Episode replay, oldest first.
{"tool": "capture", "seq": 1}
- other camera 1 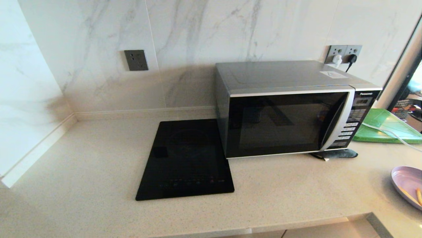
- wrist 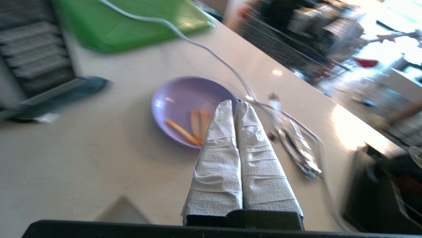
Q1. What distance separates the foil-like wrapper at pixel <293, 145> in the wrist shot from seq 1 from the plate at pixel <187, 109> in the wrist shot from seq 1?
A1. 26.5 centimeters

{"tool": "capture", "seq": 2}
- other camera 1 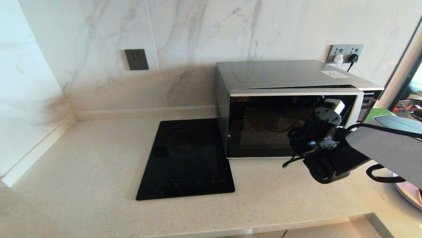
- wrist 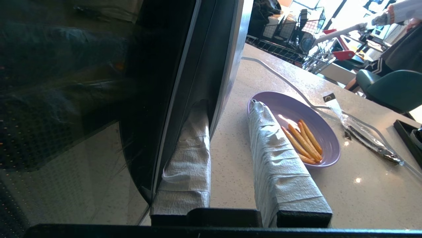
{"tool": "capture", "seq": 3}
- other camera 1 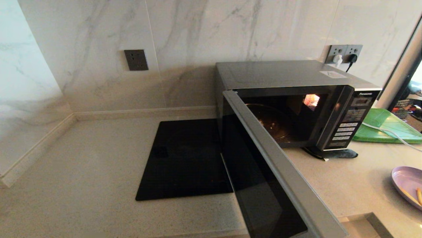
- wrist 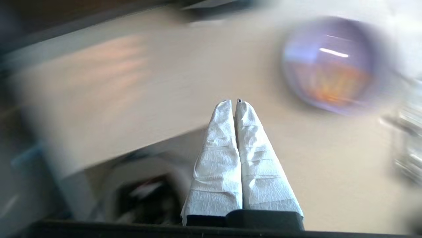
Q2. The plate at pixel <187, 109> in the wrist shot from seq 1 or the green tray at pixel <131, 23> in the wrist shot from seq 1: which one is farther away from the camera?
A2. The green tray

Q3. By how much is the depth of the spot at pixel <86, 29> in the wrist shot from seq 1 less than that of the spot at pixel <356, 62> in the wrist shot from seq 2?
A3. 165.1 centimeters

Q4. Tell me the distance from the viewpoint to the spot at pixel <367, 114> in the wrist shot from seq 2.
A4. 62.6 centimeters

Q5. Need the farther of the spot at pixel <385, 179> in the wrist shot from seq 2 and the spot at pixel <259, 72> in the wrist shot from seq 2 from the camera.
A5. The spot at pixel <259, 72> in the wrist shot from seq 2

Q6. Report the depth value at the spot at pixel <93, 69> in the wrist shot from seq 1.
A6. 48.3 centimeters

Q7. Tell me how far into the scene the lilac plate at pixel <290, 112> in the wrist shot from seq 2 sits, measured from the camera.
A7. 47.3 centimeters

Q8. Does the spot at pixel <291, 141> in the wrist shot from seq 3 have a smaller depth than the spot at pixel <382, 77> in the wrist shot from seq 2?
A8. Yep

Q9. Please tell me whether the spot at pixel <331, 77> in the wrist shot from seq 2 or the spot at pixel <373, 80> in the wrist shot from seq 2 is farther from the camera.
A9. The spot at pixel <331, 77> in the wrist shot from seq 2

